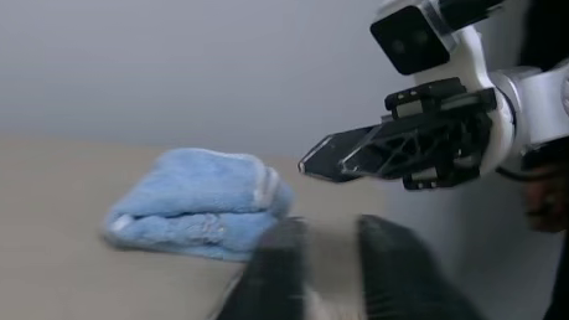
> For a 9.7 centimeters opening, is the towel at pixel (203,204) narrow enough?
no
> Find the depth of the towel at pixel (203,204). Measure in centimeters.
42.8 centimeters
